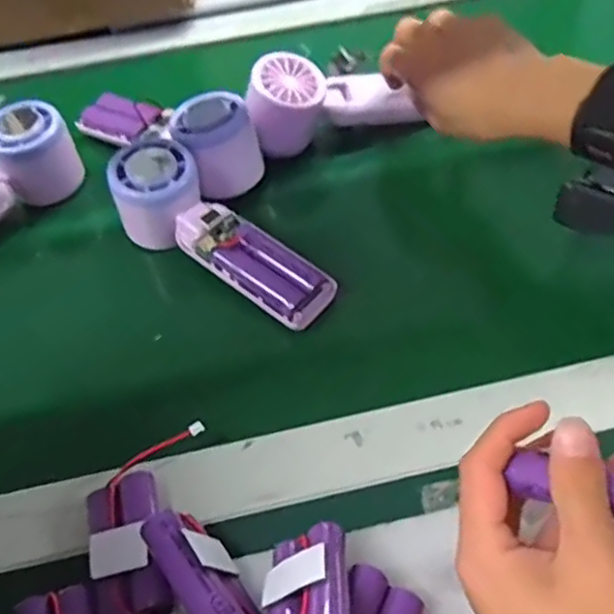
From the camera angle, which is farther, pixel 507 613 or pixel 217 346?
pixel 217 346

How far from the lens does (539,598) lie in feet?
0.797

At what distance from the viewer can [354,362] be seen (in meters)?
0.496

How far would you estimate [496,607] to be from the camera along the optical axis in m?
0.252

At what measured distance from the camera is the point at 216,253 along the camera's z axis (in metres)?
0.433

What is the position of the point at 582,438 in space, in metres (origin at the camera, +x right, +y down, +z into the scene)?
(0.107, 0.051, 0.268)

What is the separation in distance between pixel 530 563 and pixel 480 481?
0.111 ft

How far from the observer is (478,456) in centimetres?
27.6

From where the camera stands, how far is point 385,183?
1.764 feet

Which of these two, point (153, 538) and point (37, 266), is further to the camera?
point (37, 266)

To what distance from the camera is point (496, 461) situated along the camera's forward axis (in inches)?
10.82

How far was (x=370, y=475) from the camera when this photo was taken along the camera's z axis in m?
0.359

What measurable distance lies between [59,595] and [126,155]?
0.267 metres

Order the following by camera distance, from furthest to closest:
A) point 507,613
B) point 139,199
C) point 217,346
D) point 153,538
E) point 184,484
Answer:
point 217,346
point 139,199
point 184,484
point 153,538
point 507,613

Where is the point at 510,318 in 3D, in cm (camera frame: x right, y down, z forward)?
(14.4, 0.8, 48.7)

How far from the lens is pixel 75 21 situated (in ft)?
2.061

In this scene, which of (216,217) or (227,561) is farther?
(216,217)

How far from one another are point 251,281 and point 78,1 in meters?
0.362

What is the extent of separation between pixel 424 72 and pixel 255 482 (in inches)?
11.01

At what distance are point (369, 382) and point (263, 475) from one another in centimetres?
15.2

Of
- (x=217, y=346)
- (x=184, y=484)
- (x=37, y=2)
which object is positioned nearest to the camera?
(x=184, y=484)

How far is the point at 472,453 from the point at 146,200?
0.264 meters

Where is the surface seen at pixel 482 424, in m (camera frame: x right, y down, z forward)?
(0.095, 0.064, 0.373)
